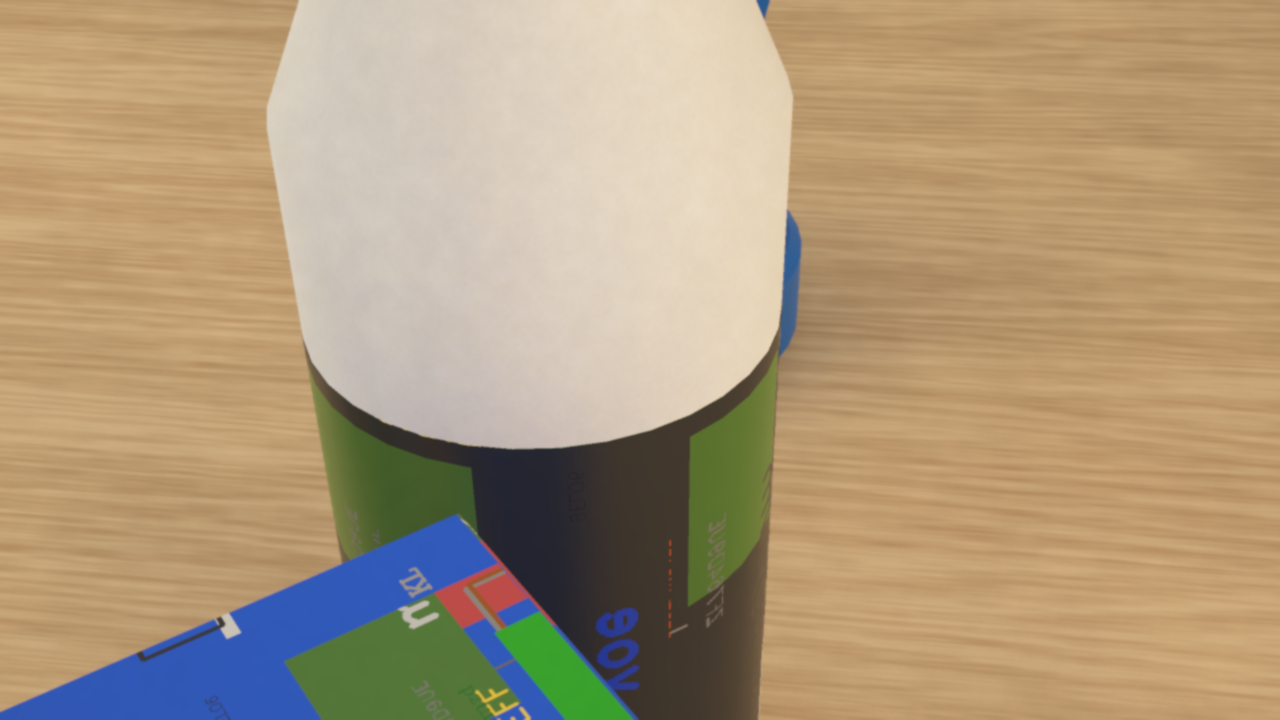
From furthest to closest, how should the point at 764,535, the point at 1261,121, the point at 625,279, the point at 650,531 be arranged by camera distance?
the point at 1261,121
the point at 764,535
the point at 650,531
the point at 625,279

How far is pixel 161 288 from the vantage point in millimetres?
517

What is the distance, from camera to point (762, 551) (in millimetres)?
254

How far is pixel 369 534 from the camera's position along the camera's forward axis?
232mm

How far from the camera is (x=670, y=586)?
23.1 cm

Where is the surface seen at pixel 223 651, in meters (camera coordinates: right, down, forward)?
(-0.044, 0.031, 0.157)

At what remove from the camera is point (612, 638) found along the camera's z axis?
9.12 inches

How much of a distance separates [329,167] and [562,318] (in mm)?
36

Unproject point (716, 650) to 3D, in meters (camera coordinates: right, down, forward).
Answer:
(0.013, 0.048, 0.248)

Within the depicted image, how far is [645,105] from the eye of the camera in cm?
18.7

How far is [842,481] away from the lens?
43.1 cm

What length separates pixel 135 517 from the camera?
0.421 meters

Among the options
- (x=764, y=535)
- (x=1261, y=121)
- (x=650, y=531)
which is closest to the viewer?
(x=650, y=531)

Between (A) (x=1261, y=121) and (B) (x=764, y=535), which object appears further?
(A) (x=1261, y=121)

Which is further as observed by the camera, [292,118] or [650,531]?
[650,531]

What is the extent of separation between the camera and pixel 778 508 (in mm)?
421

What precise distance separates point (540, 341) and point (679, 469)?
0.111ft

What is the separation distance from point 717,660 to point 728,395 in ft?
0.182

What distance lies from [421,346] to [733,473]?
5.6cm

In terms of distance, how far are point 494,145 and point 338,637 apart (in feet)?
0.208

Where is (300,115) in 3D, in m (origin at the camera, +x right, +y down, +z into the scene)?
(-0.045, -0.032, 0.198)

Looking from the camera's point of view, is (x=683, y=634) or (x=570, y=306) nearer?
(x=570, y=306)

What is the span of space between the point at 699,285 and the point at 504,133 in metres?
0.035
